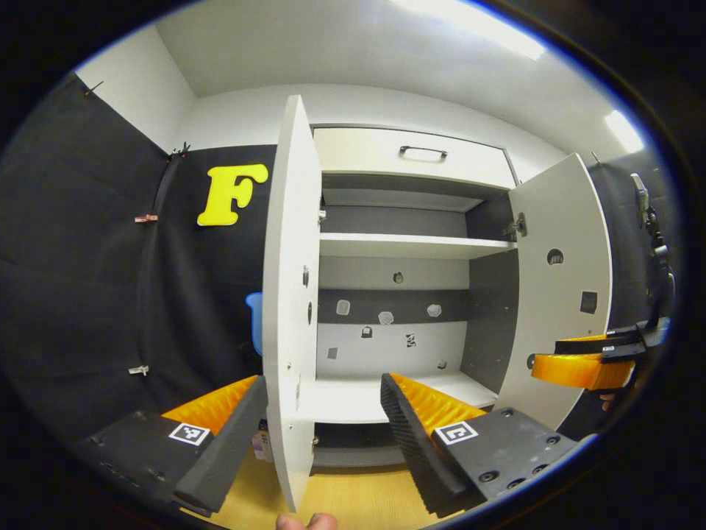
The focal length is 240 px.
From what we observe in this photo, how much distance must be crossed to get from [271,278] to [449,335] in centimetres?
73.5

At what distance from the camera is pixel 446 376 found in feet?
2.17

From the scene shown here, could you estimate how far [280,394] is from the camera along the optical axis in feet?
0.57

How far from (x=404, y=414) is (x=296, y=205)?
221mm

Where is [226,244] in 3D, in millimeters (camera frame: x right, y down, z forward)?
(-434, -82, 741)

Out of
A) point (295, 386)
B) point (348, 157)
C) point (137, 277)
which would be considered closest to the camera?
point (295, 386)

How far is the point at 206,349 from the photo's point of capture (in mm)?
663

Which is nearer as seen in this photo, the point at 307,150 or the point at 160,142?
the point at 307,150

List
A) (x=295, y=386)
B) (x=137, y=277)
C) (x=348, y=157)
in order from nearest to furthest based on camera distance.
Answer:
(x=295, y=386) < (x=348, y=157) < (x=137, y=277)

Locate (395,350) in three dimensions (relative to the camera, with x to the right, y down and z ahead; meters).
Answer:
(0.144, 0.318, 0.732)

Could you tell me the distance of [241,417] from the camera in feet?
0.28

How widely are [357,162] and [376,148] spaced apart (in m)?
0.06

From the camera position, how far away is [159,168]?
0.70 m

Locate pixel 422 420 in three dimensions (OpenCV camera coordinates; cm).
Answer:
(3.4, 8.0, 8.3)

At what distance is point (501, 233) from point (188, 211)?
3.432ft

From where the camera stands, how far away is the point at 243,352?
27.62 inches

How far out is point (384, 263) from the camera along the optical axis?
72.7cm

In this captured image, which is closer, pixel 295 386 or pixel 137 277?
pixel 295 386

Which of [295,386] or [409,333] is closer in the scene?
[295,386]

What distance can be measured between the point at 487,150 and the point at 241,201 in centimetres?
81.0

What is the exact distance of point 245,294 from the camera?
736 mm

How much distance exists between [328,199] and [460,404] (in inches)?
25.64

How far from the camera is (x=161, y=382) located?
599mm
